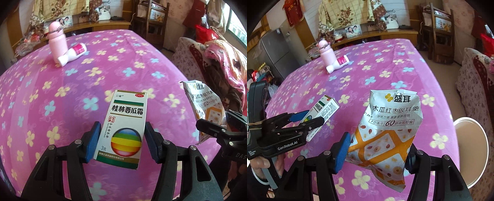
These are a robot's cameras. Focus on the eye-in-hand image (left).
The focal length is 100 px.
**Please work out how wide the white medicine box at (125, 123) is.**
4.9 cm.

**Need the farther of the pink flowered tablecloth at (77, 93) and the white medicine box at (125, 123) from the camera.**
The pink flowered tablecloth.

